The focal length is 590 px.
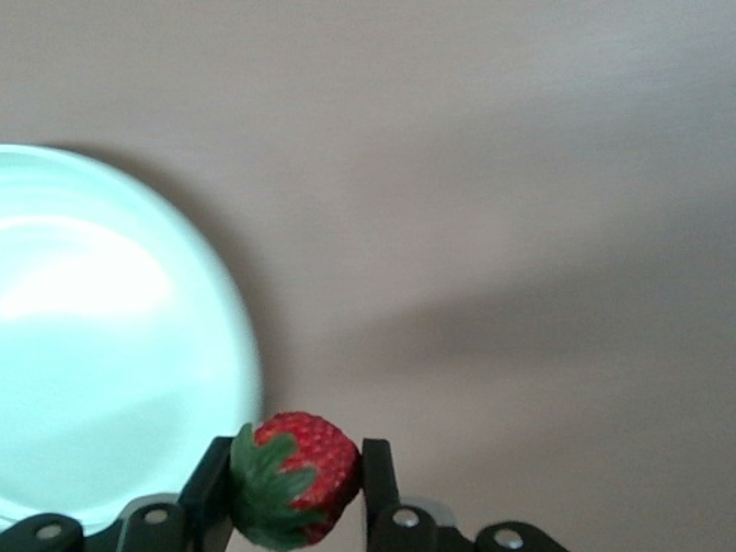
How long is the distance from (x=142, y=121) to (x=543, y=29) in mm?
173

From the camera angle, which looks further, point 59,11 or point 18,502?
point 18,502

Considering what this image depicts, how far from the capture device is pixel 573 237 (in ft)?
0.833

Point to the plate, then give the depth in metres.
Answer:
(15,341), 0.254 metres

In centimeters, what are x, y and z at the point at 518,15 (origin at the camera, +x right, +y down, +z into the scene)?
(6.1, -10.7, 24.2)

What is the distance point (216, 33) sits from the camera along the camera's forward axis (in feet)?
0.795

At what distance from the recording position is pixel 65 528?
0.107m

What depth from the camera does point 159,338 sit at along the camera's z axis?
0.252 meters

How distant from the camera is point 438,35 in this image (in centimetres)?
24.3

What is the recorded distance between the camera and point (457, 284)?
0.257 metres

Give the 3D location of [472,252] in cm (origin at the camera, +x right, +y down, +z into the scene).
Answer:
(4.5, -1.0, 25.5)

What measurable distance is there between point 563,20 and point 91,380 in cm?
25.5

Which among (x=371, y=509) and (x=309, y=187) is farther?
(x=309, y=187)

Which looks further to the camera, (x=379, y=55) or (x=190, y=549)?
(x=379, y=55)

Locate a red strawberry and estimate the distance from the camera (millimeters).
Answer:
[296,477], 128 millimeters

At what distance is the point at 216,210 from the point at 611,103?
0.173 m

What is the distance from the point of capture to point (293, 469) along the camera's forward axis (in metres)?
0.129

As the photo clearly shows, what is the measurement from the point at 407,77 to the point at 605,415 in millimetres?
171

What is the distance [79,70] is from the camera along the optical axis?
0.244 metres
